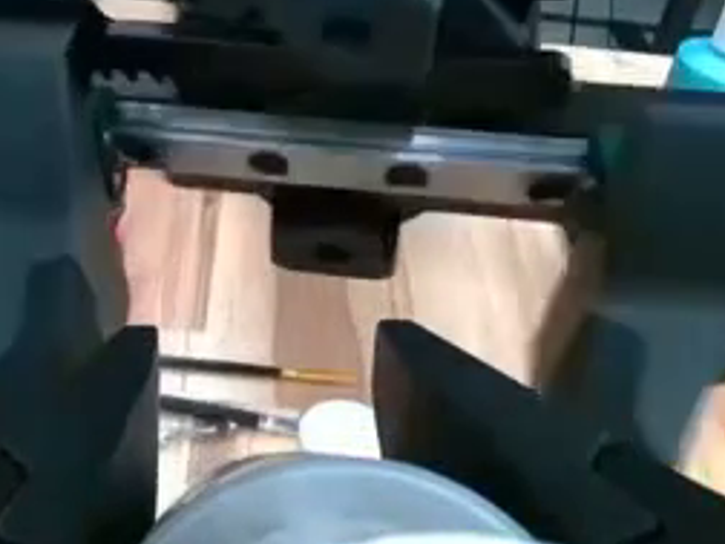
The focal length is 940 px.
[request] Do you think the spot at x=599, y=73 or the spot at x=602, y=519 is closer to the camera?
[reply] The spot at x=602, y=519
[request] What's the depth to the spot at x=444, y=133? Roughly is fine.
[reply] Approx. 137 millimeters
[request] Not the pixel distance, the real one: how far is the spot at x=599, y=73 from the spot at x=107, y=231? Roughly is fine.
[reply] Approx. 615 millimeters
